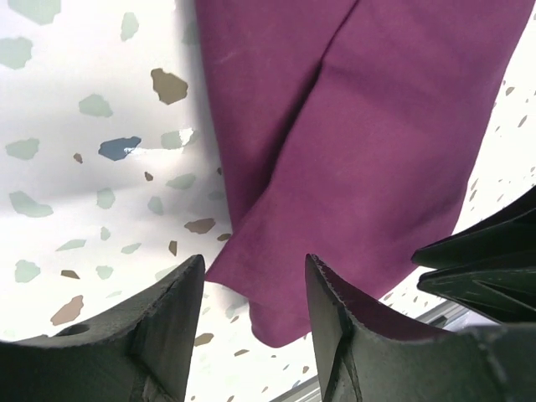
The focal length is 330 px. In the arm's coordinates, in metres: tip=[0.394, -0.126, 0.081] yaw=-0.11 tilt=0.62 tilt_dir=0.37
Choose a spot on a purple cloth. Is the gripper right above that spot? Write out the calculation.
Purple cloth: pixel (380, 134)
Where the gripper would land: (197, 191)
Gap right in the image ≈ 0.108 m
Gap up in the image ≈ 0.028 m
Image right, in the arm's axes = (cos(yaw), sin(yaw)) = (cos(-0.11), sin(-0.11)) = (0.994, -0.110)
Image up, in the arm's axes = (-sin(yaw), cos(yaw)) = (0.110, 0.994)
Move = gap right × image right + gap up × image up = 0.108 × (0.994, -0.110) + 0.028 × (0.110, 0.994) = (0.110, 0.016) m
Goal = tip + move = (0.394, -0.126) + (0.110, 0.016) = (0.504, -0.110) m
Length of the move = √(0.110² + 0.016²) = 0.111 m
Lined up (within 0.02 m)? 0.111 ≥ 0.02, so no
